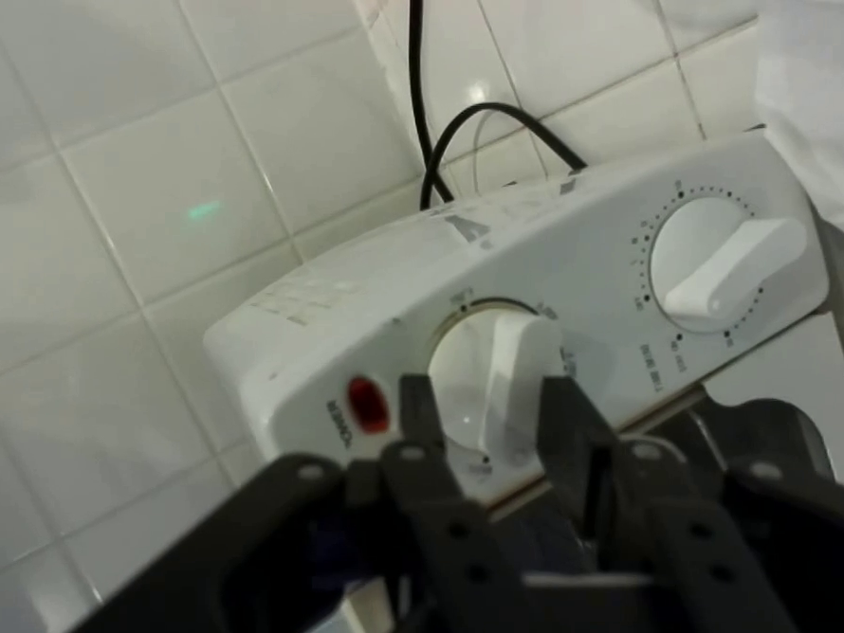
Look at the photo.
Would cropping away the left half of this picture keep the top knob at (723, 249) in view?
a: yes
b: no
a: yes

If y coordinates were measured upward from the bottom edge of the photo, which of the top knob or the red light would have the larger y?
a: the red light
b: the top knob
b: the top knob

Reading the picture as a north-up map, is the top knob further north than the red light?
a: no
b: yes
b: yes

If the arm picks up objects in order from the right of the image to the left, which does it grab first, the top knob or the red light?
a: the red light
b: the top knob
b: the top knob

